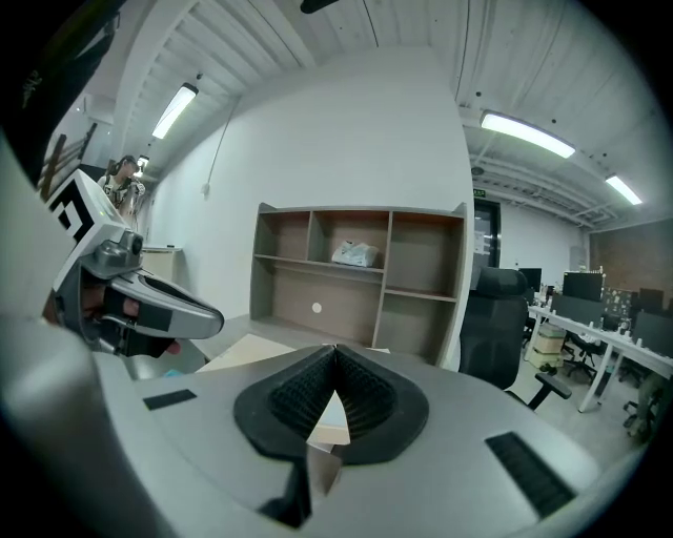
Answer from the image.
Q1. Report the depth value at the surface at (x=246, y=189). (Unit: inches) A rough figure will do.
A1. ~38 inches.

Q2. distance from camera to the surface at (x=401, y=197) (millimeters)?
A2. ~617 millimeters.

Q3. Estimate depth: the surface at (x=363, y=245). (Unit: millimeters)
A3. ~614 millimeters.

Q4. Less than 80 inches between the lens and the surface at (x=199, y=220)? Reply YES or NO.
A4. YES.

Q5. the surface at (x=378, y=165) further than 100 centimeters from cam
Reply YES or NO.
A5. NO.

